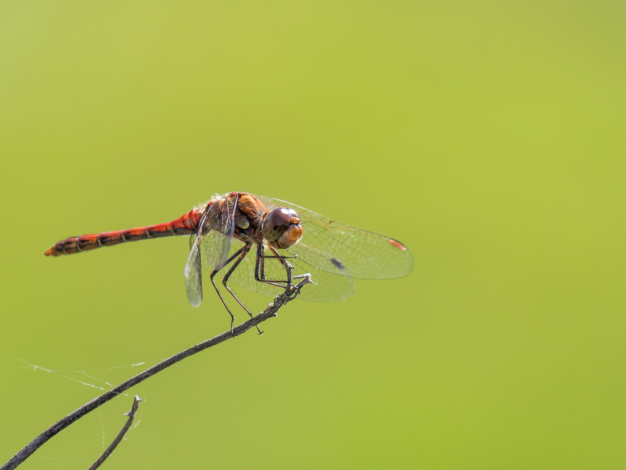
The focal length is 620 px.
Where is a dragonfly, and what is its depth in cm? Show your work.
Position in the image: (264, 247)
Opposite edges: (57, 243), (412, 260)
Apparent span = sqrt((412 - 57)^2 + (260 - 243)^2) = 355 px
Actual span ≈ 5.2 cm
Depth = focal length * actual span / apparent span = 620 * 5.2 / 355 = 9.1 cm
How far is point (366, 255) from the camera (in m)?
0.09
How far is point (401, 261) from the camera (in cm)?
9.3
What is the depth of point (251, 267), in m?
0.09
